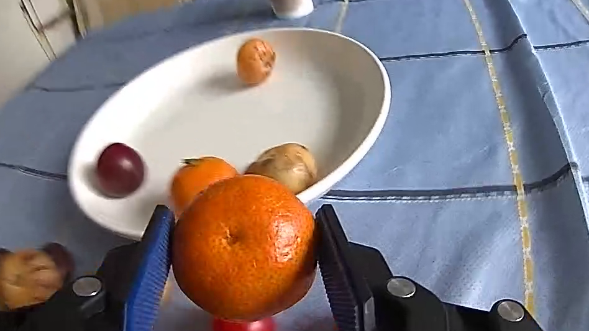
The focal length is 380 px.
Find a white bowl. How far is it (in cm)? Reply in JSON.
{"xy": [374, 80], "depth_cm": 26.9}
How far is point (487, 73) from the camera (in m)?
0.28
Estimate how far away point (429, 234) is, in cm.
18.8
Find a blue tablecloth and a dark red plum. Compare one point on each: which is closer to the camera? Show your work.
Blue tablecloth: at (524, 130), depth ≈ 21.4 cm
Dark red plum: at (120, 170), depth ≈ 26.3 cm
Compare the depths: 21.4 < 26.3
Closer to the camera: blue tablecloth
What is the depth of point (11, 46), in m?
1.34
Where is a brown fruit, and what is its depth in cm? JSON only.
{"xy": [284, 164], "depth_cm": 20.8}
